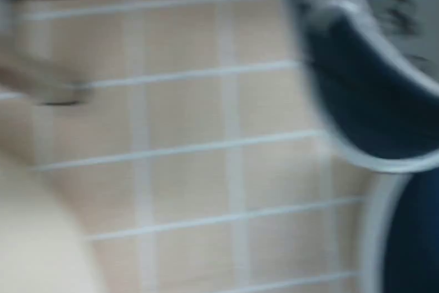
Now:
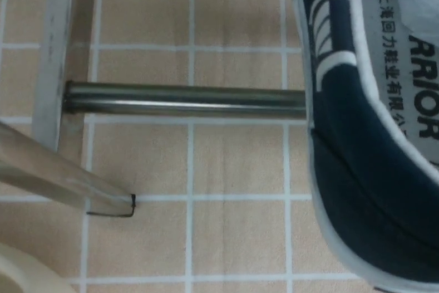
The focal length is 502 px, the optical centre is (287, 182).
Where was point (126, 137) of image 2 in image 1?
[64, 31]
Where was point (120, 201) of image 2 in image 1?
[65, 88]
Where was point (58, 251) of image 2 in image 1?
[21, 142]
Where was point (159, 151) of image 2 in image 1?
[98, 41]
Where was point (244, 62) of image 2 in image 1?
out of view
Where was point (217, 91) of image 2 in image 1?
out of view
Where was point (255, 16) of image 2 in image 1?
out of view
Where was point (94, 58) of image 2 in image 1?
out of view
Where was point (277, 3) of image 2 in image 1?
out of view
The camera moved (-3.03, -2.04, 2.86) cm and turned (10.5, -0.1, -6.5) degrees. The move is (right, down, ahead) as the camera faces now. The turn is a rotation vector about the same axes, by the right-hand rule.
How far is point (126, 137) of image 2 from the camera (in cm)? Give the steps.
Same point in image 1: (64, 31)
Lens distortion: small
With the camera's turn undone = (64, 31) rotated by (-10.5, 0.1, 6.5) degrees = (87, 104)
Shift in x = 87 - 126 = -39 px
Pixels from centre = 87 - 287 = -200 px
Depth = (focal length * move right - pixels from centre * move ahead) / shift = (502 * (-3.03) - (-200) * 2.86) / (-39) = (-1521.06 - (-572)) / (-39) = -949.06 / (-39) = 24.3 cm
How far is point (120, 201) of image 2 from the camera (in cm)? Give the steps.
Same point in image 1: (65, 88)
Lens distortion: small
With the camera's turn undone = (65, 88) rotated by (-10.5, 0.1, 6.5) degrees = (77, 157)
Shift in y = 157 - 201 = -44 px
Pixels from centre = 157 - 182 = -25 px
Depth = (focal length * move down - pixels from centre * move ahead) / shift = (502 * (-2.04) - (-25) * 2.86) / (-44) = (-1024.08 - (-71.5)) / (-44) = -952.58 / (-44) = 21.6 cm
